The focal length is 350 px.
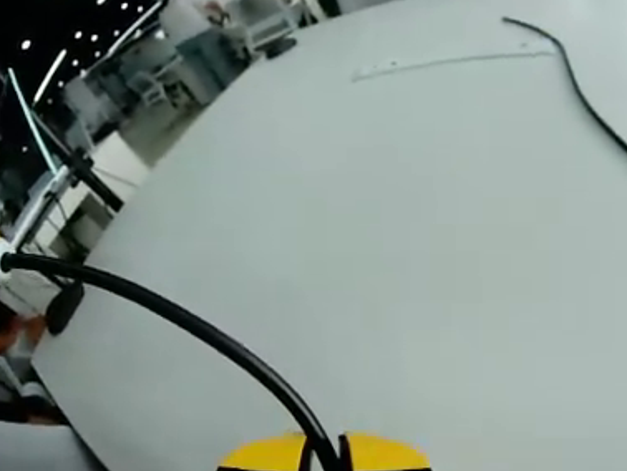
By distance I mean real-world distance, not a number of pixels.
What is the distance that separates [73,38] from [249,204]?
6.21 metres

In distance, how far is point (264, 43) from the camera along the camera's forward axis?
2.79 metres

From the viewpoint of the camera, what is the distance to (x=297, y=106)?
1.734 feet

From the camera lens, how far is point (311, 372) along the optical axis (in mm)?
208

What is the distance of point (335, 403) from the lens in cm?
18.6

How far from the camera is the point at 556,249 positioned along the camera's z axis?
0.18 m

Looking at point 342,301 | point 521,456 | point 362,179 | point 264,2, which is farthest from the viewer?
point 264,2

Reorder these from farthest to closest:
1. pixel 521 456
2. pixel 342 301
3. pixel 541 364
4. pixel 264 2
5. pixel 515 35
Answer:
pixel 264 2 → pixel 515 35 → pixel 342 301 → pixel 541 364 → pixel 521 456

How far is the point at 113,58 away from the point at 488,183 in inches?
235.49

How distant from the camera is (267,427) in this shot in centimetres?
19.4

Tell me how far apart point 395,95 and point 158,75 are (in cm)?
475.0

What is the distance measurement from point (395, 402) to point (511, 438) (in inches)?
2.64

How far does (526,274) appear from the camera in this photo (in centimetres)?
18.2

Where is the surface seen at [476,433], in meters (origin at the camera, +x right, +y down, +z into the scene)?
(0.081, 0.095, 0.138)

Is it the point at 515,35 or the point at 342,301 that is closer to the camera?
the point at 342,301

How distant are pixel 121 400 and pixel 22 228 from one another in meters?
0.42

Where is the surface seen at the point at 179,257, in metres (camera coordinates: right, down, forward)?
(-0.154, 0.024, 0.385)

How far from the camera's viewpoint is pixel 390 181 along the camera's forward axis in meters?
0.30

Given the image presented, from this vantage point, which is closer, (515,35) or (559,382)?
(559,382)

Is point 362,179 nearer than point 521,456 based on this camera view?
No

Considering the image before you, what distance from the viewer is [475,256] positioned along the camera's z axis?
0.21 m

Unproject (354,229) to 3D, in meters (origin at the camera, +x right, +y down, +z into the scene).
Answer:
(0.032, -0.005, 0.278)

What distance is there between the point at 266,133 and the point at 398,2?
69.8 cm
